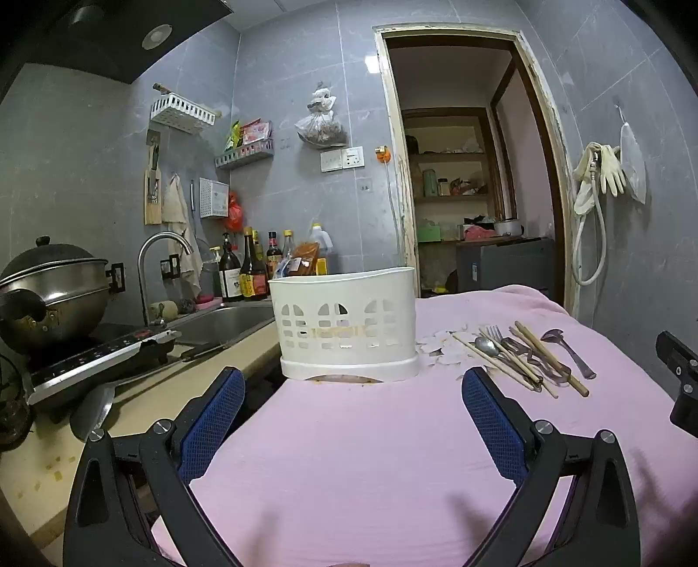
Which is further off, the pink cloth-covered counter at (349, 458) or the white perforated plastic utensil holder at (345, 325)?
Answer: The white perforated plastic utensil holder
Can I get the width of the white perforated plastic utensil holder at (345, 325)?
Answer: Approximately 0.120 m
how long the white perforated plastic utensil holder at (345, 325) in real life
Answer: Approximately 0.175 m
